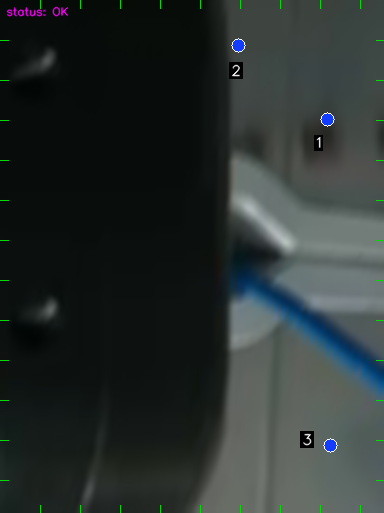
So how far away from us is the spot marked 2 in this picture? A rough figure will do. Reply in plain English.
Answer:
The z-distance from the camera to the spot marked 2 is 15 inches.
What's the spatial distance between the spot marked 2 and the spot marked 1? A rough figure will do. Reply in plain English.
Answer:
Measured in 3D, the distance from the spot marked 2 to the spot marked 1 is 2 inches.
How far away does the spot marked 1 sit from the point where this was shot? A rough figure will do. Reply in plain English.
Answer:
Seen from the camera, the spot marked 1 lies at a depth of 14 inches.
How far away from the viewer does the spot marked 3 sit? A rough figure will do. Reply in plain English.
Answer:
The camera sees the spot marked 3 at a depth of 13 inches.
